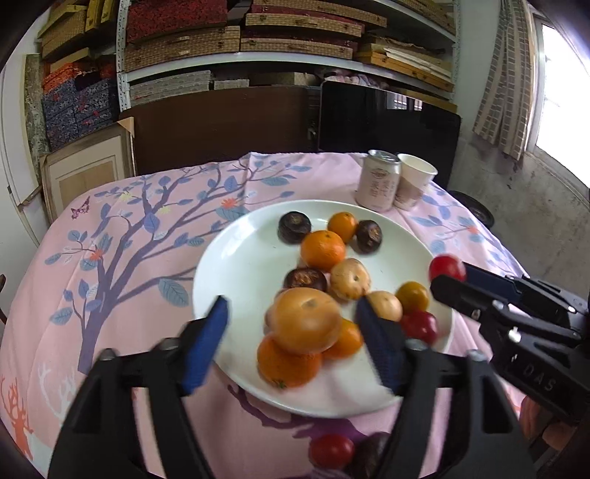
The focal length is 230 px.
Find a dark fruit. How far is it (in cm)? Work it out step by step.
Pixel: (294, 223)
Endpoints: (282, 239), (304, 214)
Span in the image = √((304 - 282)² + (239 - 214)²) = 33 px
True span ≈ 4.3 cm
Depth = focal length · true span / span in the image = 230 · 4.3 / 33 = 30.0 cm
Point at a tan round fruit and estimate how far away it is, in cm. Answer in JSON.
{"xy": [304, 316], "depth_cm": 12.0}
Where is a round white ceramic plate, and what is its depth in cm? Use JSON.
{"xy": [244, 265], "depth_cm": 24.3}
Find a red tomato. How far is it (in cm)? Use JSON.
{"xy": [447, 265], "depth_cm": 13.0}
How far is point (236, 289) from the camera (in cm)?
21.9
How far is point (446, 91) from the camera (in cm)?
97.5
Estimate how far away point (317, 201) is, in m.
0.30
